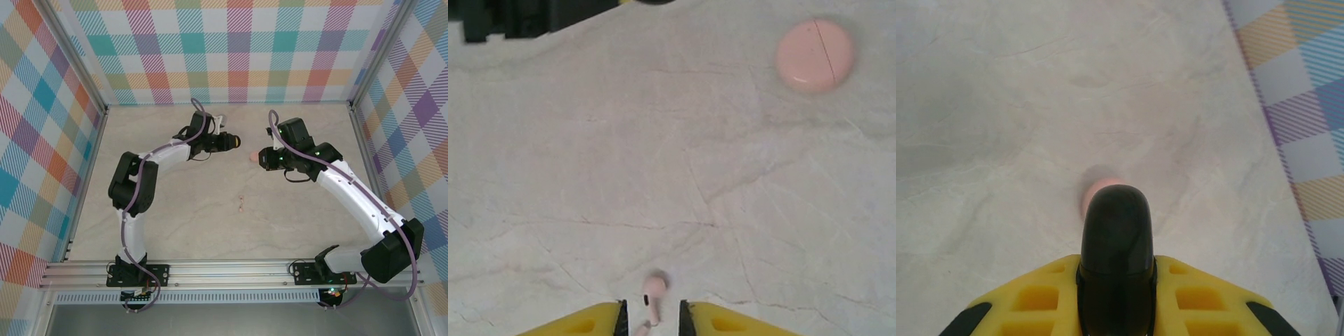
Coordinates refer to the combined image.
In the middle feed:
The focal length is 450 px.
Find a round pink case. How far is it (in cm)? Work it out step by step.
Pixel: (815, 55)
Edges: (776, 55), (854, 55)
Span in pixels = 854 − 776 = 78 px
Actual span ≈ 4.8 cm
Depth = focal length × actual span ÷ span in pixels = 450 × 4.8 ÷ 78 = 27.7 cm
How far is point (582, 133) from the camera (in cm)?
36.0
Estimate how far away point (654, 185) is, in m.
0.331
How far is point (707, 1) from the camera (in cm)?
34.5
